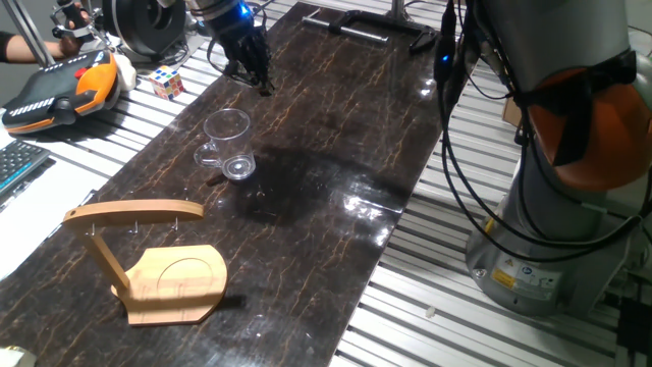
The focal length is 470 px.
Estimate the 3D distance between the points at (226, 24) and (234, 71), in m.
0.071
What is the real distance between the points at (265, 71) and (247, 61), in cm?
5.7
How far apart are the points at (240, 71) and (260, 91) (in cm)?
7.5
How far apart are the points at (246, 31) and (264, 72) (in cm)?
10.3
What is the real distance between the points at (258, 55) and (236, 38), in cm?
7.0
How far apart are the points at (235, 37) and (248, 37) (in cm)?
4.8
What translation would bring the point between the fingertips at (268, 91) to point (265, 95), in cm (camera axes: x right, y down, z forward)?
-0.4, 1.0, -1.5
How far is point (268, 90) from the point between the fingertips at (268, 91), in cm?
1.9
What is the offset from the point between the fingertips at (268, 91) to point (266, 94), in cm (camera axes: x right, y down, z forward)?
-0.2, 0.9, -1.7
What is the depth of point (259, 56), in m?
0.791
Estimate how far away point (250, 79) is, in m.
0.773
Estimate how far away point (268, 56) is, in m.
0.818
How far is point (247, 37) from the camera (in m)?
0.765
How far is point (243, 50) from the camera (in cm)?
75.5
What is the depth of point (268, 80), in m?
0.826
